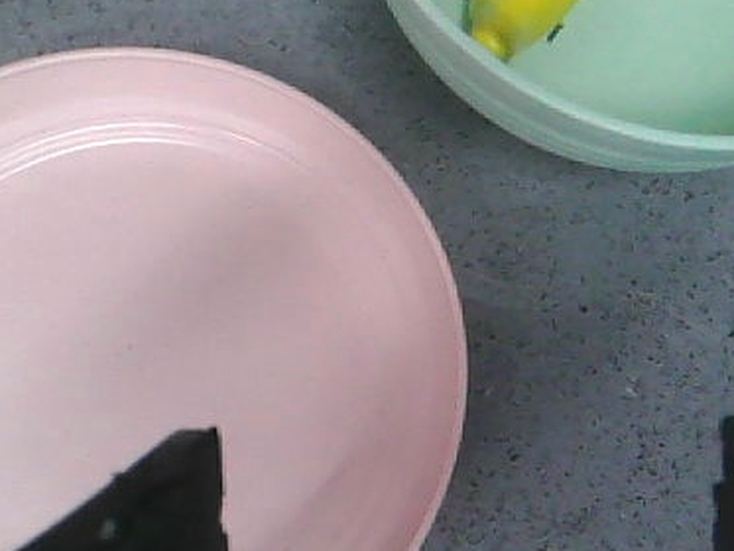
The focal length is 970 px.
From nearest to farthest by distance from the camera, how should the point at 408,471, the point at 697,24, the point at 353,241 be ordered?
the point at 408,471 → the point at 353,241 → the point at 697,24

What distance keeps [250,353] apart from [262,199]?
1.95 inches

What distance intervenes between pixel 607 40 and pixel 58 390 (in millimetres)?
214

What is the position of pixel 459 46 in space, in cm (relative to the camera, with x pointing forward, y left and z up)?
(23.5, -2.3, 5.6)

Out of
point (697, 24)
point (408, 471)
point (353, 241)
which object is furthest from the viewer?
point (697, 24)

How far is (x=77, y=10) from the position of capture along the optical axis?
33.3 centimetres

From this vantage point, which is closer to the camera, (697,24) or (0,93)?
(0,93)

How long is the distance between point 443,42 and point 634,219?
11.9 cm

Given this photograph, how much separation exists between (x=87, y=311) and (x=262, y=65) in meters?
0.10

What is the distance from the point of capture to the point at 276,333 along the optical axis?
30.8 cm

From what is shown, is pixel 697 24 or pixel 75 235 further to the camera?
pixel 697 24

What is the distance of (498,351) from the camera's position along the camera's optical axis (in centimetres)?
31.4

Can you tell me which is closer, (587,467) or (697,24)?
(587,467)

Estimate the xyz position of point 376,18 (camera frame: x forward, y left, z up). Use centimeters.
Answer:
(34.0, -0.4, 9.0)

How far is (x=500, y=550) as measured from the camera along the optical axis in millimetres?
300

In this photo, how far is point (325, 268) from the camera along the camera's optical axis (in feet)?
1.03

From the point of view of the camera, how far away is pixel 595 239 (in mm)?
325

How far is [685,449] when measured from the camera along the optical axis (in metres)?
0.31

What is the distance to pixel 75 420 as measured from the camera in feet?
0.98

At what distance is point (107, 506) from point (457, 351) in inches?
7.97

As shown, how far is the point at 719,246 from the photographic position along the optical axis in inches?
12.88

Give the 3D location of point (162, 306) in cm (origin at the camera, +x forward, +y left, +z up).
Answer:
(30.8, 6.2, -0.9)

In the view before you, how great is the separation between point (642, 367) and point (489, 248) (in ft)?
0.21
